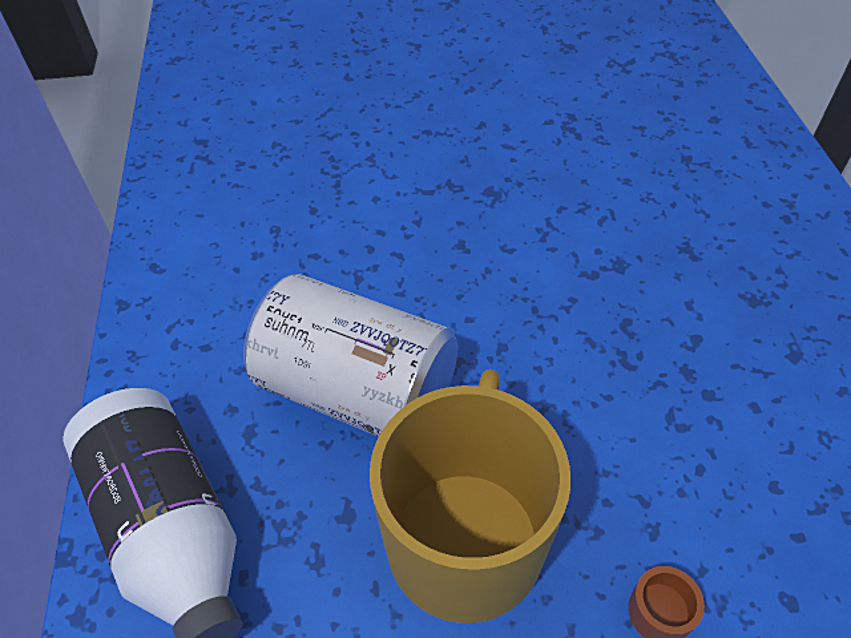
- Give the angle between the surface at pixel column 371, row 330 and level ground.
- 0 deg
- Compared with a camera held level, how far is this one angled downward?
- 52 deg
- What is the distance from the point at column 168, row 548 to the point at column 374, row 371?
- 13.4 cm
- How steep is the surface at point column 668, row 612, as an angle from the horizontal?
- 0 deg
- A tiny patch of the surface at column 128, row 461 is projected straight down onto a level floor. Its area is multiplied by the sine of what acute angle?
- 90 deg
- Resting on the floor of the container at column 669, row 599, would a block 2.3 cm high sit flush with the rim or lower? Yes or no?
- no
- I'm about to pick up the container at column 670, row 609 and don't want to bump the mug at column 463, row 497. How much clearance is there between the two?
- 4.7 cm
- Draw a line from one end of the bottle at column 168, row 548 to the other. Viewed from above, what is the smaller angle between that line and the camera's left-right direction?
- 57 deg
